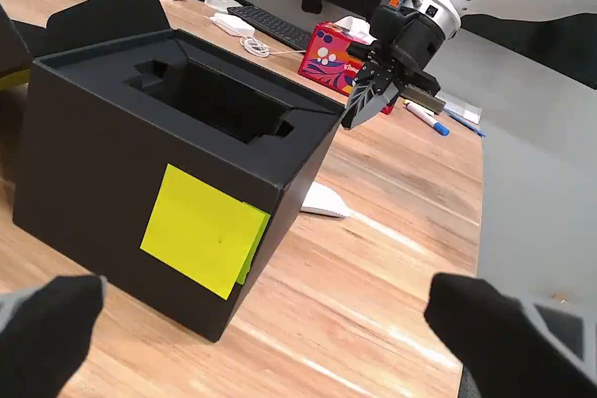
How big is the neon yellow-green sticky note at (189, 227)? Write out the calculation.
Physical span ≈ 8.1 cm
Endpoints: (152, 209), (251, 259)
Span in the image = √((251 − 152)² + (259 − 209)²) = 111 px
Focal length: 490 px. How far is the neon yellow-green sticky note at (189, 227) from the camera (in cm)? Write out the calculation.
Distance from the camera = focal length × physical span / span in the image = 490 × 8.1 / 111 = 35.8 cm
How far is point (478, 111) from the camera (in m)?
1.377
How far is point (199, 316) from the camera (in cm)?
37.7
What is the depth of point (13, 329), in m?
0.078
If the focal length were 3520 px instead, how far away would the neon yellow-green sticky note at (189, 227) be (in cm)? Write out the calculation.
Distance from the camera = focal length × physical span / span in the image = 3520 × 8.1 / 111 = 256.9 cm
